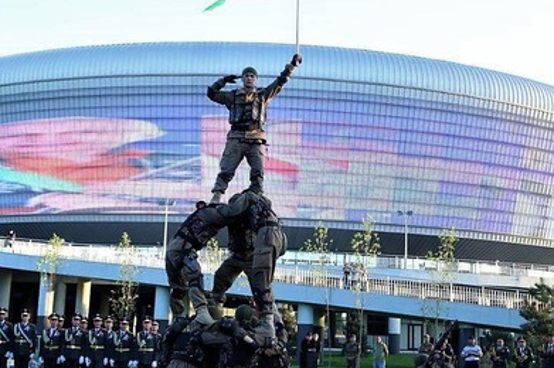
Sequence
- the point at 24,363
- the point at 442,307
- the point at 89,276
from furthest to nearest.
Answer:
1. the point at 89,276
2. the point at 442,307
3. the point at 24,363

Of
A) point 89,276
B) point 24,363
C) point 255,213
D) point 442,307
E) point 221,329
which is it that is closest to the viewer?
point 221,329

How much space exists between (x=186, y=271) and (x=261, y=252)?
3.79 feet

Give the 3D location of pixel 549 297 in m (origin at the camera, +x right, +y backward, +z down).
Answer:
(14.20, -41.87, 5.97)

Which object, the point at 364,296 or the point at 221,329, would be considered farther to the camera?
the point at 364,296

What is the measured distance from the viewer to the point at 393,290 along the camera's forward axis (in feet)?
163

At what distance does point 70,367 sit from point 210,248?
35160 mm

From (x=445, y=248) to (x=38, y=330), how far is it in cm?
3107

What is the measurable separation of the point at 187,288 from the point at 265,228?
4.75ft

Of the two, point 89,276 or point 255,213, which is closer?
point 255,213

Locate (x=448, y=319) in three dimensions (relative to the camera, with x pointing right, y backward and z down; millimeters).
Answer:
(10336, -48185, 8175)

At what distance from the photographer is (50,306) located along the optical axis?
189 ft

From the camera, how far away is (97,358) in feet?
72.8

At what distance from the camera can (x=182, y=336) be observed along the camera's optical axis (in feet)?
33.0

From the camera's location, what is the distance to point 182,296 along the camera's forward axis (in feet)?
38.5

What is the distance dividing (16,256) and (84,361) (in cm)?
3823

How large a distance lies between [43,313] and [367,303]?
79.0 ft

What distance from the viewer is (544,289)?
42317mm

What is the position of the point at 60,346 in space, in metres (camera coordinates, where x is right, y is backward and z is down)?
(-6.07, -22.02, 4.54)

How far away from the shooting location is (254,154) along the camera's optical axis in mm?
12619

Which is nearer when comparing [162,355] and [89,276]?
[162,355]

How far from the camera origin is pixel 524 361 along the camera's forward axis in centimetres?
2643

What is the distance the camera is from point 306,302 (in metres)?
50.5
